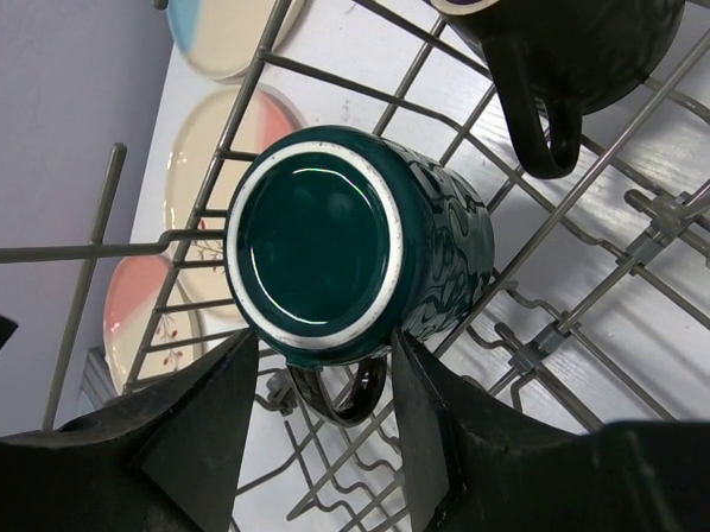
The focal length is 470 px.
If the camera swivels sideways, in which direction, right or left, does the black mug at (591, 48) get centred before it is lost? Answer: right
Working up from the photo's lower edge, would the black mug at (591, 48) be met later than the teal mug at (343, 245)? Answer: yes
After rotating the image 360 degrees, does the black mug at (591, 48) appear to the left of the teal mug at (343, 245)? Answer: no
